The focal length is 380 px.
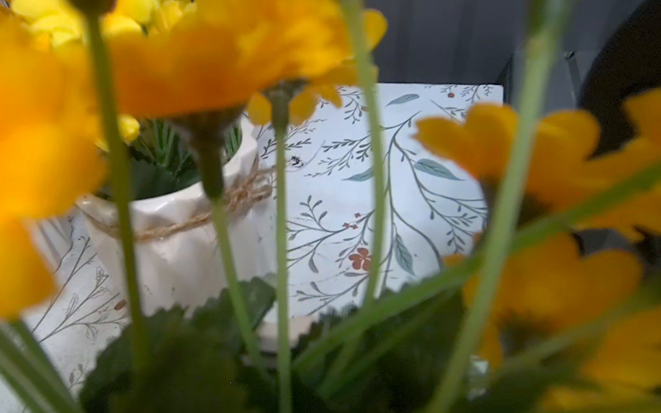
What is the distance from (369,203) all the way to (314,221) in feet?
0.122

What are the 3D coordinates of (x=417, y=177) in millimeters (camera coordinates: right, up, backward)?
(55, 16, -274)

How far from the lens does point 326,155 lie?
298 mm

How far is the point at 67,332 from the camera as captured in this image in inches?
7.13

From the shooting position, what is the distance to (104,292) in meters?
0.202

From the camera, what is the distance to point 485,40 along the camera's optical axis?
16.42 inches

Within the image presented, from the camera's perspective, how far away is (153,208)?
0.134m

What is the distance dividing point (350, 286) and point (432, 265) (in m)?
0.045

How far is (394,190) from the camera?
0.868 ft

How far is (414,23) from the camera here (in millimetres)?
421

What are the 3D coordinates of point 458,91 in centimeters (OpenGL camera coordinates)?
(10.2, 8.9, -35.9)

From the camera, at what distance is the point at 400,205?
0.253 meters

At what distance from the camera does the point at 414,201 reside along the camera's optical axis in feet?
0.842

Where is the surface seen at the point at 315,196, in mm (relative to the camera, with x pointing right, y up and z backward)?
(-12, 5, -262)

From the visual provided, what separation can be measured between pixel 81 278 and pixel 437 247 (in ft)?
0.698
